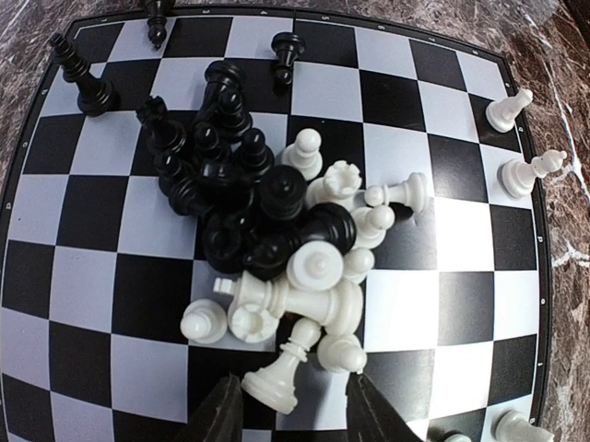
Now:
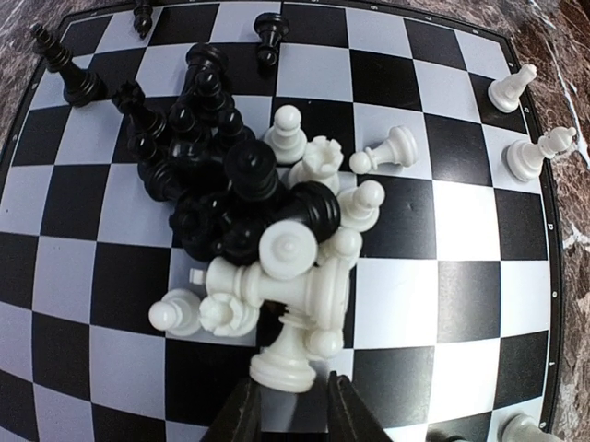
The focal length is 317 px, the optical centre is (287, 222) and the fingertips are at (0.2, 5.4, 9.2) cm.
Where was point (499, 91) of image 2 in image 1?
[496, 112]
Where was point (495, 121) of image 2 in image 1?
[491, 139]
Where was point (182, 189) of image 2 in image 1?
[208, 205]
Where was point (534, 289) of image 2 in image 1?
[524, 297]
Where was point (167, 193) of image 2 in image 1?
[192, 209]
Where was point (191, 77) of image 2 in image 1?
[211, 94]
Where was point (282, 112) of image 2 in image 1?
[304, 135]
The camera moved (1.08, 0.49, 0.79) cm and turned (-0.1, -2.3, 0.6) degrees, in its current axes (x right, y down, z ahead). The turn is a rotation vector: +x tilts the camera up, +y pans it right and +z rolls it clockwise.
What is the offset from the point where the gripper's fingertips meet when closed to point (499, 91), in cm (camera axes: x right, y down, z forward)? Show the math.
Same point in image 1: (496, 112)
Lens distortion: too large to triangulate
Depth ≈ 12.0 cm
Right of the camera ≈ 10.2 cm
Down from the camera ≈ -6.3 cm
From the fingertips = (right, down, depth) - fingertips = (10.2, -6.3, 12.0) - (0.2, 5.4, 9.2) = (10.0, -11.7, 2.8) cm
Between the fingers? no
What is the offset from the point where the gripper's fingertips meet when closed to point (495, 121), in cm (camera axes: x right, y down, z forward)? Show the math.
Same point in image 1: (491, 139)
Lens distortion: too large to triangulate
Depth ≈ 12.4 cm
Right of the camera ≈ 10.0 cm
Down from the camera ≈ -4.9 cm
From the fingertips = (right, down, depth) - fingertips = (10.0, -4.9, 12.4) - (0.2, 5.4, 9.2) = (9.8, -10.3, 3.2) cm
Between the fingers? no
